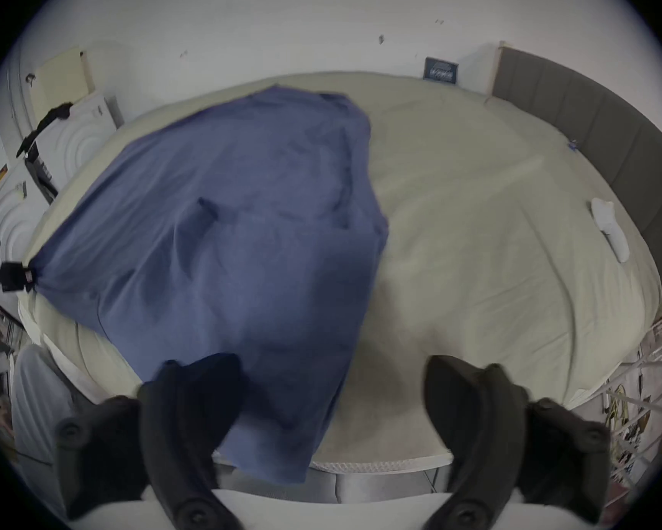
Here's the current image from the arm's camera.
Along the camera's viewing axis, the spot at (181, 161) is 25.9 centimetres out.
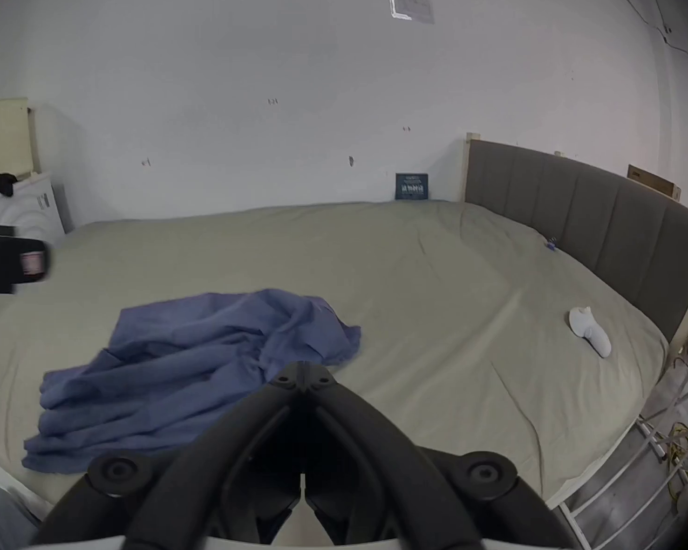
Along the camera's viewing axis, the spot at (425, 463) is 5.3 centimetres out.
